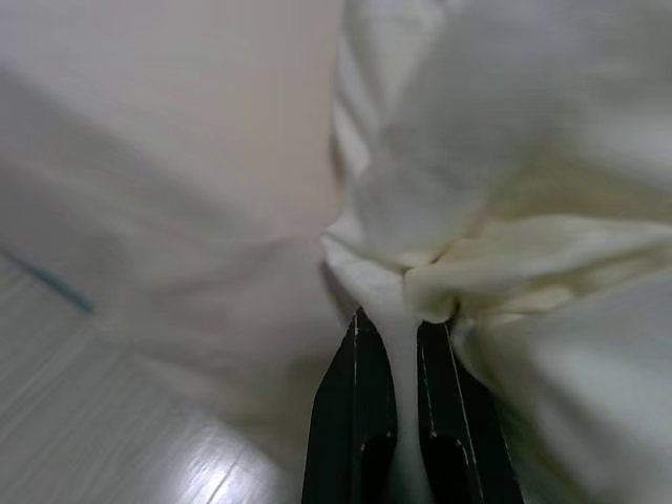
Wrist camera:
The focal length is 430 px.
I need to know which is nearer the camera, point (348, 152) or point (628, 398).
point (628, 398)
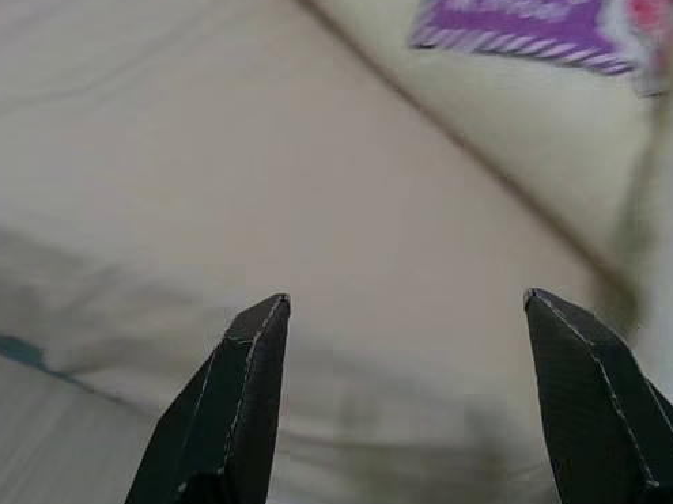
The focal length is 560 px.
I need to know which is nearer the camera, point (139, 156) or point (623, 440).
point (623, 440)
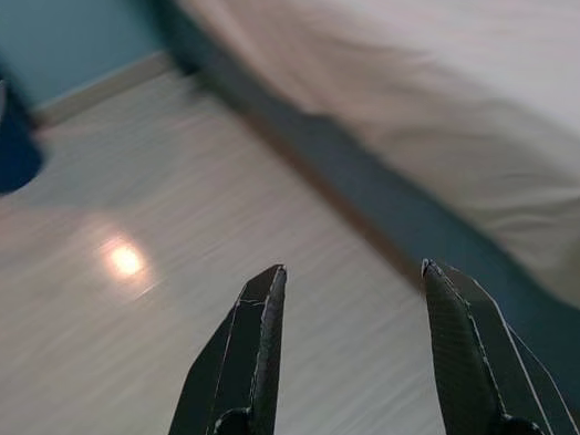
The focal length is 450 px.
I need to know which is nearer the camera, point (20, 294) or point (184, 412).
point (184, 412)
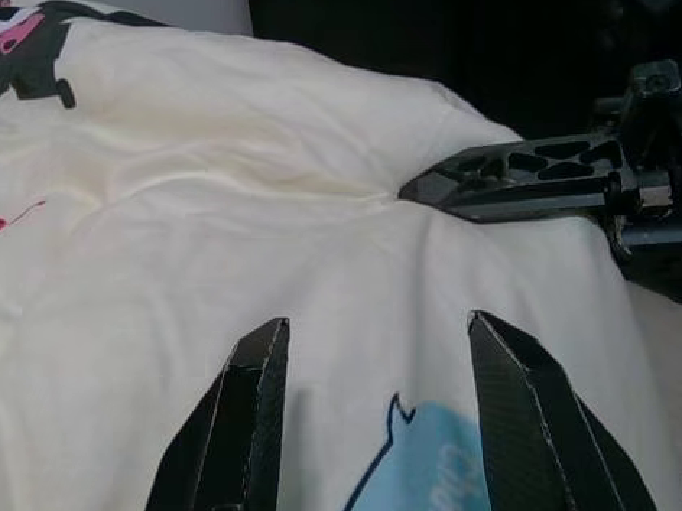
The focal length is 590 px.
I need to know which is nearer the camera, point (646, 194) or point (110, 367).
point (110, 367)
